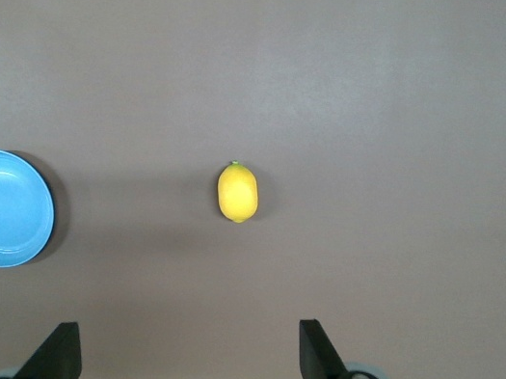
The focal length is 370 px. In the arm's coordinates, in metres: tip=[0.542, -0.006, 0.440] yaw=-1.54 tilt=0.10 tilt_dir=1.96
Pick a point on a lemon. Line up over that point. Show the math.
Lemon: pixel (237, 188)
Where the gripper would land: (229, 190)
Offset right in the image ≈ 0.012 m
Offset up in the image ≈ 0.004 m
Image right, in the arm's axes = (cos(yaw), sin(yaw)) = (cos(-1.54), sin(-1.54)) = (0.031, -1.000)
Image up, in the arm's axes = (-sin(yaw), cos(yaw)) = (1.000, 0.031)
Move = offset right × image right + offset up × image up = 0.012 × (0.031, -1.000) + 0.004 × (1.000, 0.031) = (0.004, -0.012) m
Target = tip + move = (0.542, -0.006) + (0.004, -0.012) = (0.546, -0.018) m
Distance to move = √(0.004² + (-0.012)²) = 0.013 m
Already lined up (within 0.02 m)? 0.013 < 0.02, so yes
